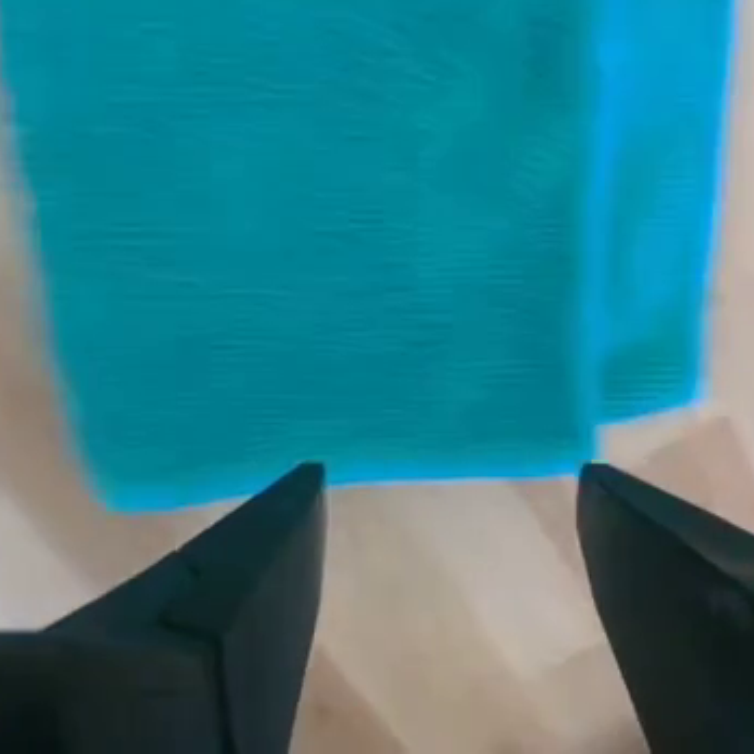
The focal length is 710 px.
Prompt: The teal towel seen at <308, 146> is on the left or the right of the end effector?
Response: left

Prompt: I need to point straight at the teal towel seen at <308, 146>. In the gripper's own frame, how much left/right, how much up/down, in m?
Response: left by 0.028 m; up by 0.047 m

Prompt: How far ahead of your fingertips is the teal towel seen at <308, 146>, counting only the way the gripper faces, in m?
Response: 0.065 m

